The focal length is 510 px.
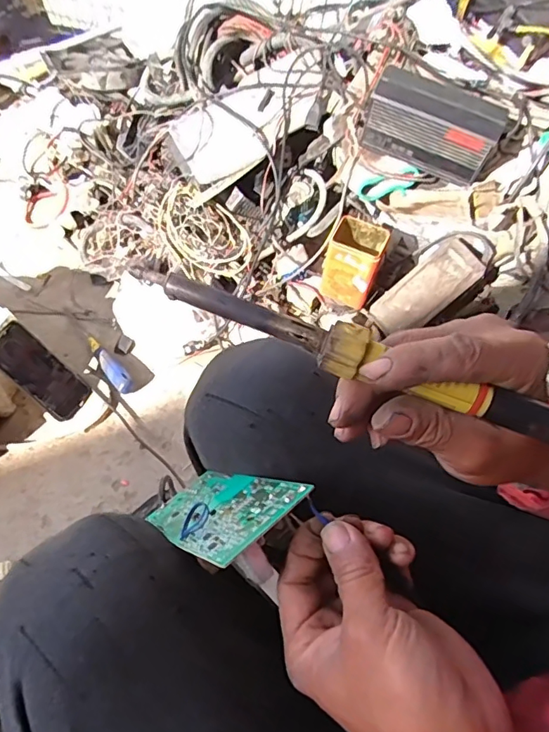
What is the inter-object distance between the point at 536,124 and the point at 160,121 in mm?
708

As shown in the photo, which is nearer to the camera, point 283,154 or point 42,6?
point 283,154

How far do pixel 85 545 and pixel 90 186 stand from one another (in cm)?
103.5

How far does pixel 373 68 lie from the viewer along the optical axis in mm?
921

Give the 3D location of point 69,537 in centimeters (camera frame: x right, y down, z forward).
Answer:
(-11.3, 9.5, 26.6)

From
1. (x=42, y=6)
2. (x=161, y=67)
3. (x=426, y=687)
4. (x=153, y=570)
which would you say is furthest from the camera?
(x=42, y=6)

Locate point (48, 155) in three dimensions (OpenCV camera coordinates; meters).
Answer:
(-0.511, -0.464, 1.181)

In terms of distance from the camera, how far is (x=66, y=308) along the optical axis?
98.5cm

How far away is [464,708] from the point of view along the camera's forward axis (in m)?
0.21

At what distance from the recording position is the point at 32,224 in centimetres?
111.5

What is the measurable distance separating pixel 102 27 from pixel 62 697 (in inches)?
64.40

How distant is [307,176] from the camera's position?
988mm

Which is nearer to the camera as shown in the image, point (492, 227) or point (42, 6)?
point (492, 227)

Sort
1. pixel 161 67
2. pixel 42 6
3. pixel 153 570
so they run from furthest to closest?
pixel 42 6, pixel 161 67, pixel 153 570

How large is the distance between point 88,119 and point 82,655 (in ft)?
3.96

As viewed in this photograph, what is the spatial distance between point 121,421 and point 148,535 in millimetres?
584

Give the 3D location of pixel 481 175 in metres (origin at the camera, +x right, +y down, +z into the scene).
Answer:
(0.322, -0.292, 0.853)

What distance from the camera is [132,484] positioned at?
2.530 feet

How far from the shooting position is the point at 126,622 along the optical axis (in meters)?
0.23

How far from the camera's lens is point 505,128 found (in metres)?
0.79

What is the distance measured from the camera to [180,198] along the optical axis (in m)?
0.94

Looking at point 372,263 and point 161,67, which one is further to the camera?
point 161,67

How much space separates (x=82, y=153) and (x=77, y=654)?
117.6cm
